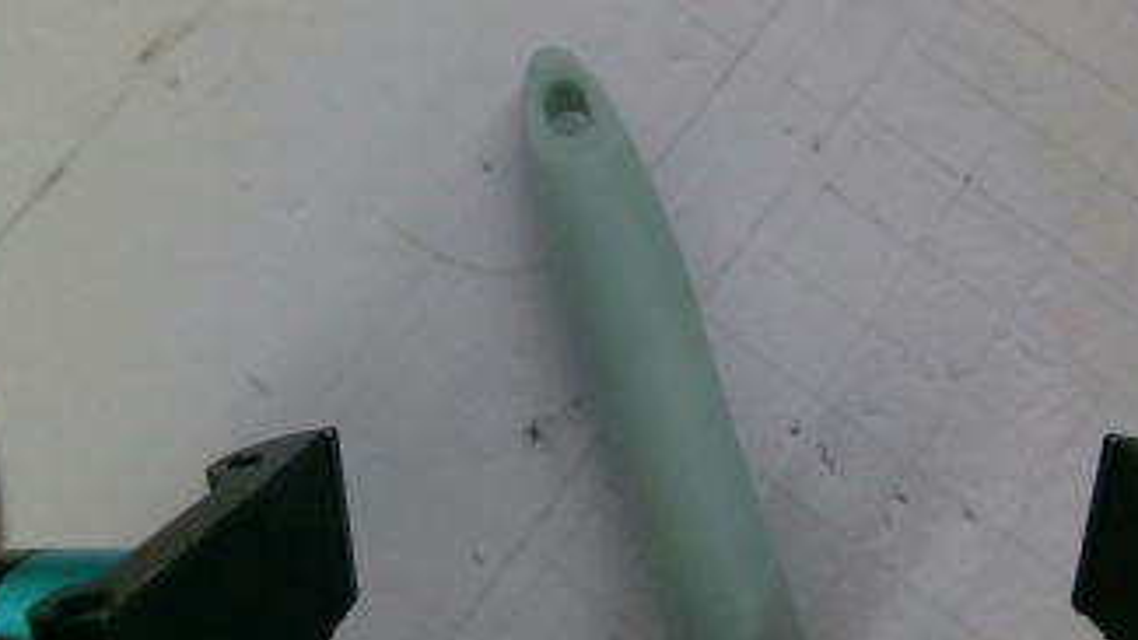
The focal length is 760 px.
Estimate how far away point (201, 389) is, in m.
0.153
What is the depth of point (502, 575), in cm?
14.9
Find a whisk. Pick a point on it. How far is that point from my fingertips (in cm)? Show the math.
Where the fingertips would meet: pixel (702, 469), depth ≈ 11.4 cm
Whisk: pixel (625, 288), depth ≈ 13.6 cm
Forward = object depth − fingertip depth = 13.6 − 11.4 = 2.2 cm
Right of the fingertips ≈ -1.2 cm
Down from the fingertips ≈ -3.1 cm
Distance = √(forward² + right² + down²) = √(2.2² + (-1.2)² + (-3.1)²) = 4.0 cm
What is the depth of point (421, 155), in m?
0.161
